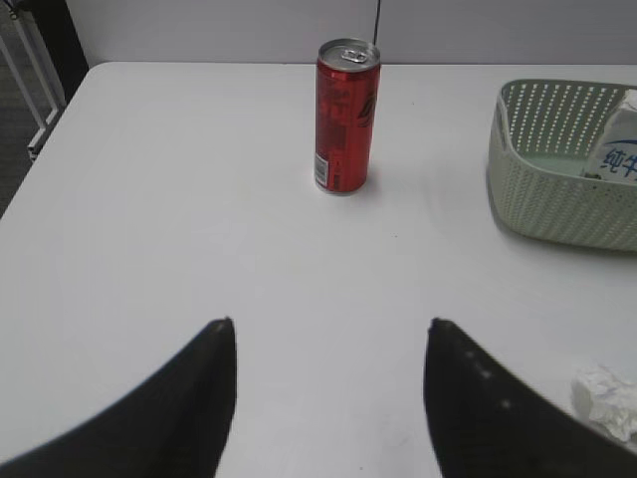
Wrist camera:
Of the two, the spot at [139, 201] and the spot at [255, 446], which one is farther back? Answer: The spot at [139, 201]
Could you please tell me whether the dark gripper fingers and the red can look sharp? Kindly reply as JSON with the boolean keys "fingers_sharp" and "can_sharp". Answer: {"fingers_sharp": false, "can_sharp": true}
Tell me how far it is between the milk at pixel [618, 150] and the spot at [255, 446]. Roughly is fine. Say it as you would aloud. Answer: Sixteen inches
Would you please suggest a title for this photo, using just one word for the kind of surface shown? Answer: Tabletop
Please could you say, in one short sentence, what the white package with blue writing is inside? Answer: The package is inside the pale grey-green basket.
